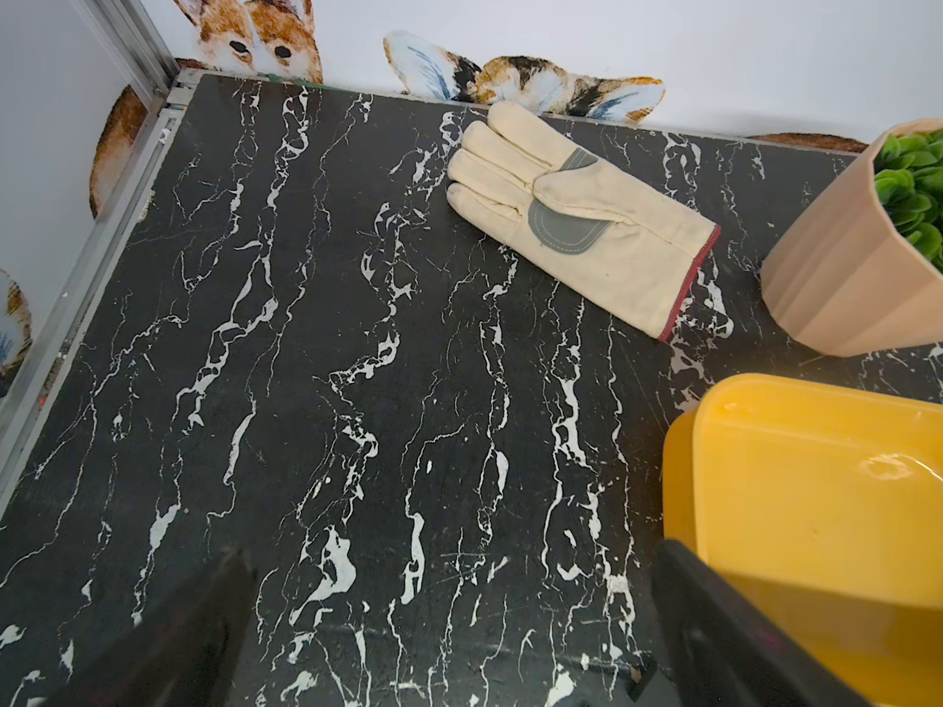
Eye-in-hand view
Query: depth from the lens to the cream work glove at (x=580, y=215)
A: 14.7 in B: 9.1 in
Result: A
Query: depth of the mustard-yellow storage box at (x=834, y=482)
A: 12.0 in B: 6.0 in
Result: A
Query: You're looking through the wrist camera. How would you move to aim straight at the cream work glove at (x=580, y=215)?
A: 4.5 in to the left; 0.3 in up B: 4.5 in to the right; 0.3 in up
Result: B
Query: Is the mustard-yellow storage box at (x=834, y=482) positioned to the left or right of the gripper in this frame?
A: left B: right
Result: B
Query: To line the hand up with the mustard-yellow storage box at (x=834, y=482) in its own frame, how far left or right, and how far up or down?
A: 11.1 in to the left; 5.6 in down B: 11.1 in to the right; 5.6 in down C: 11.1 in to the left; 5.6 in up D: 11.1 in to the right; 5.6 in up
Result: B
